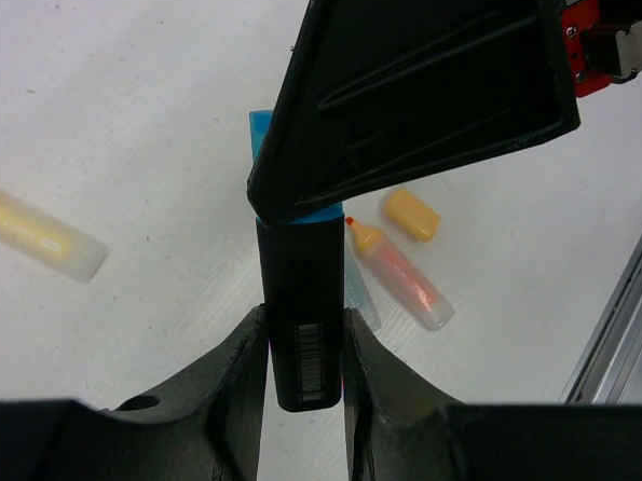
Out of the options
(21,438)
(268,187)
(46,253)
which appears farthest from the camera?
(46,253)

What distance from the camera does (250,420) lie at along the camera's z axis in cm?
9.7

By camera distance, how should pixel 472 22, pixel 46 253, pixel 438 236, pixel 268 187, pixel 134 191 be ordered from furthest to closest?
pixel 438 236
pixel 134 191
pixel 46 253
pixel 268 187
pixel 472 22

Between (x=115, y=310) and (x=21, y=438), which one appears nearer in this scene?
(x=21, y=438)

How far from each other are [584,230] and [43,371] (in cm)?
41.1

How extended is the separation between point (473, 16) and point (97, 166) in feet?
0.928

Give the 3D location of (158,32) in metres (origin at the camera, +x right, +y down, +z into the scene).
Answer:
(-0.126, -0.160, 0.329)

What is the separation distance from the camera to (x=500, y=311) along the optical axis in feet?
1.035

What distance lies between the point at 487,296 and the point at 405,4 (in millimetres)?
270

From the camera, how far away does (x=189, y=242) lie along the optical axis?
0.295 m

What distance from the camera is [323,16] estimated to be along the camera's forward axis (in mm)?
92

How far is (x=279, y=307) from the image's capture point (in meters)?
0.134

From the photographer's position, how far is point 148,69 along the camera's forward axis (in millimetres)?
321

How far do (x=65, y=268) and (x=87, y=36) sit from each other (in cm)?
17.6

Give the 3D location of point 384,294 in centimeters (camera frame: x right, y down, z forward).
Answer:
(4.7, 4.0, 30.5)

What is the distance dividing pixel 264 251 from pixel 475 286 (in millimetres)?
234

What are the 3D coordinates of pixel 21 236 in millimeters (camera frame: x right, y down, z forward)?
(-188, -2, 269)

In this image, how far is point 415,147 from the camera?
10.2 cm

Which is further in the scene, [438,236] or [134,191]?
[438,236]

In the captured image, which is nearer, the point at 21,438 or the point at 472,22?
the point at 21,438

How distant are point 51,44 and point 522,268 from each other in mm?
394

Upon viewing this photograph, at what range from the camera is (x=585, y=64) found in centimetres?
8.6

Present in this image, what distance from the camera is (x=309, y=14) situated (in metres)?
0.092
